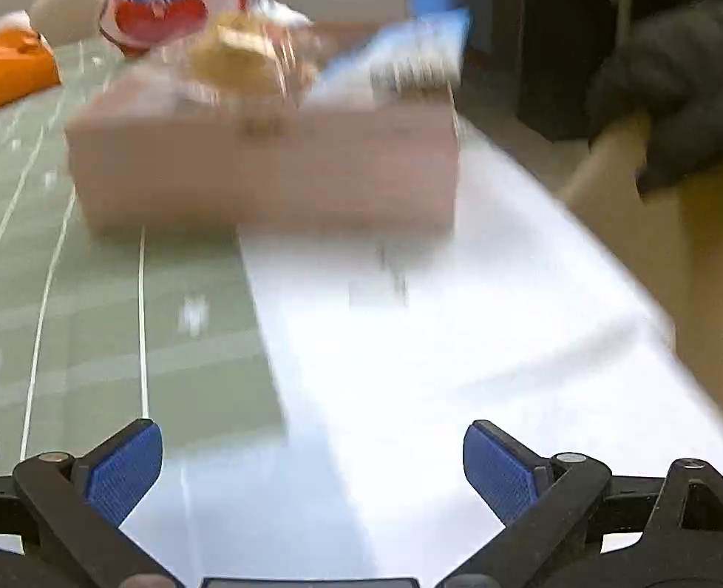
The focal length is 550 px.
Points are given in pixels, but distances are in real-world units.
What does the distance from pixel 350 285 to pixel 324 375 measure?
0.053 meters

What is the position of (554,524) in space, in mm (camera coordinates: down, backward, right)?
(32, -70, 28)

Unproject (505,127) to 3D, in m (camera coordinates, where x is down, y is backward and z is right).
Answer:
(-0.737, -2.331, 0.651)

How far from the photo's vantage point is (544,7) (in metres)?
2.000

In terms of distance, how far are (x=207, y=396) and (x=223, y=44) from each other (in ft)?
0.593

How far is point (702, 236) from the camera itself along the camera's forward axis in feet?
1.590

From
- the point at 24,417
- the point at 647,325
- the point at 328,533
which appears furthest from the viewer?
the point at 647,325

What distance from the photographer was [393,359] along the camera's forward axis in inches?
8.20

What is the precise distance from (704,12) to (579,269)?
467mm

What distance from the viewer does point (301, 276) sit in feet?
0.812

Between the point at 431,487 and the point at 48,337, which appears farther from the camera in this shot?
the point at 48,337

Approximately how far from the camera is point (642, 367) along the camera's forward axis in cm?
19.6

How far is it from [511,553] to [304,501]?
108 millimetres

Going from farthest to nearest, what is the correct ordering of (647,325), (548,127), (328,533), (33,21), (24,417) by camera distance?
1. (548,127)
2. (33,21)
3. (647,325)
4. (24,417)
5. (328,533)

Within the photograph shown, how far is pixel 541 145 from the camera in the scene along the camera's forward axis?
220.3 cm

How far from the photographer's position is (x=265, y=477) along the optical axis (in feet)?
0.549

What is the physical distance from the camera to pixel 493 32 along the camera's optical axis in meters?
2.976

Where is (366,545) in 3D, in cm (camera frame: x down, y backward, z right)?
(7.3, -15.0, 0.3)

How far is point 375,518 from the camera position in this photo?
157 mm

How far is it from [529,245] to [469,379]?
93 mm

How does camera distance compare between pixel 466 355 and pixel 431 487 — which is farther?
pixel 466 355

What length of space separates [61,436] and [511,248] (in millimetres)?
213

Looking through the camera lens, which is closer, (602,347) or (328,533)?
(328,533)
